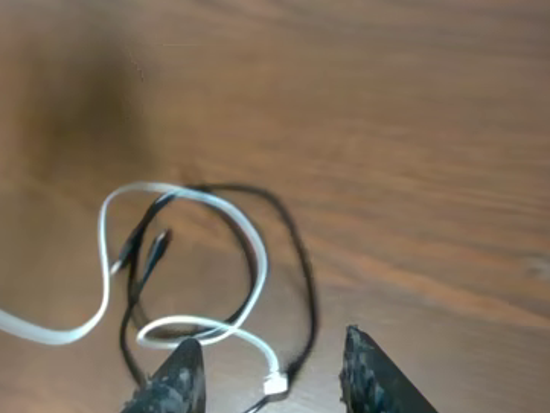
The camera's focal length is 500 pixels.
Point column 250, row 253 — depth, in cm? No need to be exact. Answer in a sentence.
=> Point column 250, row 253 lies at roughly 41 cm from the camera.
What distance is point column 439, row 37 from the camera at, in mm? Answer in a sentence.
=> The camera sees point column 439, row 37 at a depth of 389 mm.
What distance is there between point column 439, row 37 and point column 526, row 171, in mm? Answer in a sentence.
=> Point column 439, row 37 and point column 526, row 171 sit about 125 mm from each other.
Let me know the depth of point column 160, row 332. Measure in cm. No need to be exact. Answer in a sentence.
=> Measured from the camera, point column 160, row 332 is 42 cm away.
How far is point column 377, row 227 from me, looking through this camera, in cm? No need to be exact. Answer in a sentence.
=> The depth of point column 377, row 227 is 37 cm.
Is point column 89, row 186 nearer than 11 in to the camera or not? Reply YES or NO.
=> NO
